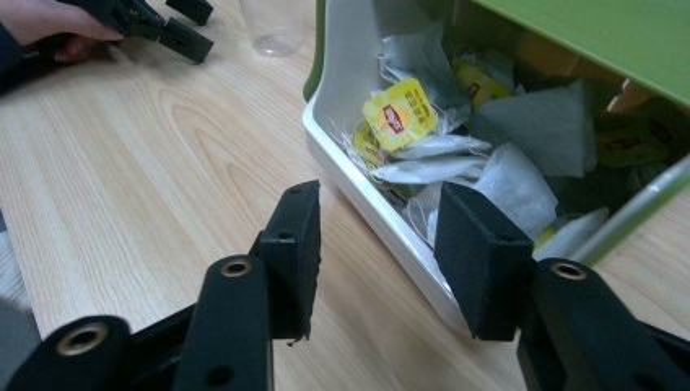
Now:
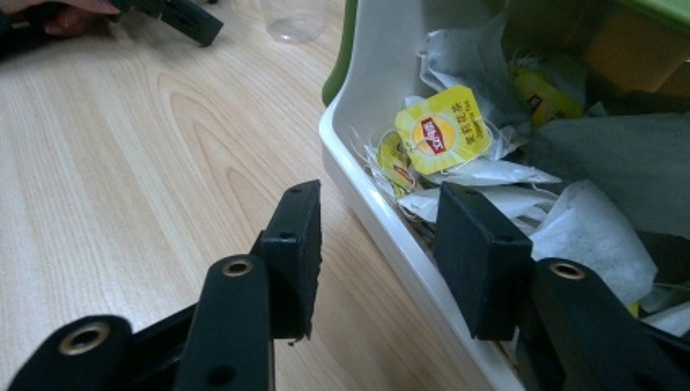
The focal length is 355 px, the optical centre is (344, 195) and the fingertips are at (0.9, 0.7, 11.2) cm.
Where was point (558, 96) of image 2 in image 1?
[492, 83]
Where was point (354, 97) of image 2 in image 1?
[329, 93]
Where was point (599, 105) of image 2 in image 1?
[520, 86]
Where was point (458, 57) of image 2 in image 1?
[407, 57]
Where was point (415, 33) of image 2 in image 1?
[373, 39]
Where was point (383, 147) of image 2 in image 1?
[356, 134]
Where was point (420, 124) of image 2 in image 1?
[382, 111]
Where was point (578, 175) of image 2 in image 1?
[505, 140]
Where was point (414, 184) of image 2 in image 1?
[383, 161]
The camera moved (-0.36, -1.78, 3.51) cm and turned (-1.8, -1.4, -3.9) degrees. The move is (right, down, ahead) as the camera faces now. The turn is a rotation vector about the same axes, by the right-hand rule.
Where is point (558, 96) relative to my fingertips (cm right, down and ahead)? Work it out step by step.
In image 1: (492, 83)
Lens distortion: small
Corrected for the turn = (492, 83) rotated by (1.8, 1.4, 3.9) degrees = (512, 80)
Shift in x = 512 − 558 = -46 px
Pixels from centre = 512 − 344 = 168 px
Depth = (focal length × move right − pixels from centre × move ahead) ÷ shift = (355 × (-0.36) − 168 × 3.51) ÷ (-46) = (-127.8 − 589.68) ÷ (-46) = -717.48 ÷ (-46) = 15.6 cm
Right of the camera = (x − centre x) × depth ÷ focal length = (558 − 344) × 15.6 ÷ 355 = 9.4 cm
Down from the camera = (y − centre y) × depth ÷ focal length = (96 − 195) × 15.6 ÷ 355 = -4.4 cm
From the fingertips = (right, down, depth) − fingertips = (9.4, -4.4, 15.6) − (0.9, 0.7, 11.2) = (8.5, -5.1, 4.4) cm
Between the fingers? no
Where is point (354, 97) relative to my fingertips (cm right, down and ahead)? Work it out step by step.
In image 1: (329, 93)
Lens distortion: small
Corrected for the turn = (329, 93) rotated by (1.8, 1.4, 3.9) degrees = (345, 80)
Shift in y = 80 − 97 = -17 px
Pixels from centre = 80 − 195 = -115 px
Depth = (focal length × move down − pixels from centre × move ahead) ÷ shift = (355 × (-1.78) − (-115) × 3.51) ÷ (-17) = (-631.9 − (-403.65)) ÷ (-17) = -228.25 ÷ (-17) = 13.4 cm
Right of the camera = (x − centre x) × depth ÷ focal length = (354 − 344) × 13.4 ÷ 355 = 0.4 cm
Down from the camera = (y − centre y) × depth ÷ focal length = (97 − 195) × 13.4 ÷ 355 = -3.7 cm
From the fingertips = (right, down, depth) − fingertips = (0.4, -3.7, 13.4) − (0.9, 0.7, 11.2) = (-0.5, -4.4, 2.2) cm
Between the fingers? no
